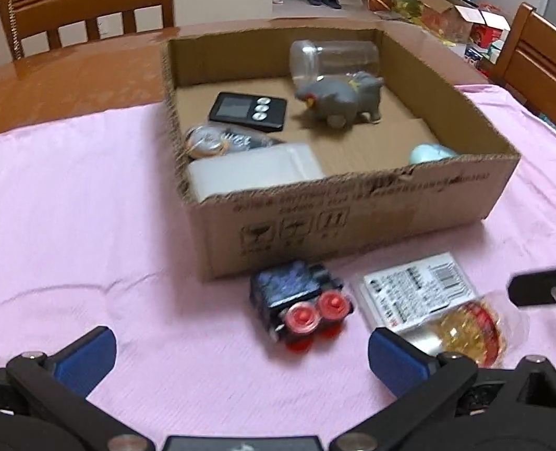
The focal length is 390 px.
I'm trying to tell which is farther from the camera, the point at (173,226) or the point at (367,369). the point at (173,226)
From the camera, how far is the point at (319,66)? roughly 14.7 inches
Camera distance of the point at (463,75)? roughly 20.5 inches
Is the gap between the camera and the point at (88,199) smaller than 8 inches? no
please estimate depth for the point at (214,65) roughly 15.1 inches
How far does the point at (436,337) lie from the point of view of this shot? roughly 7.6 inches
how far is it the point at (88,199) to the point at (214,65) roughly 7.7 inches
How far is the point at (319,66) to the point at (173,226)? roughly 8.8 inches
